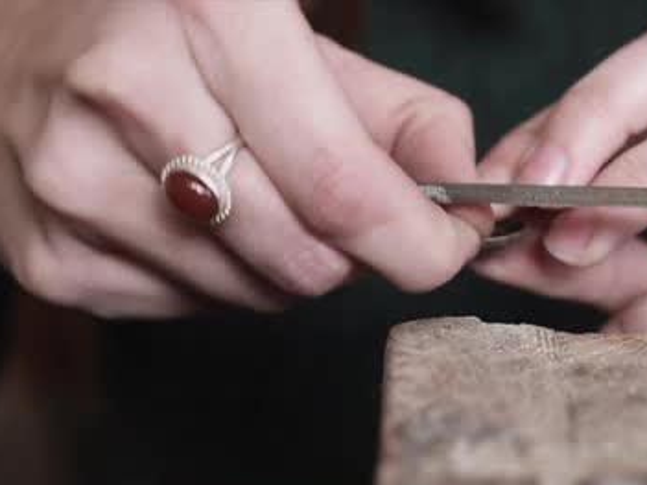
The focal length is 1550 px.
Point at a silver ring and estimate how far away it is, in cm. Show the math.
Location: (201, 183)
Endpoints: (179, 211), (240, 137)
Apparent span = √((240 − 179)² + (211 − 137)²) = 96 px
True span ≈ 1.8 cm
Distance = focal length × true span / apparent span = 1550 × 1.8 / 96 = 29.1 cm
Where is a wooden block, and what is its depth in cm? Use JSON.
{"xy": [596, 408], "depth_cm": 23.6}
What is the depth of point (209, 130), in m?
0.296
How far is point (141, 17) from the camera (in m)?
0.298
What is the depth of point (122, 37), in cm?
29.4
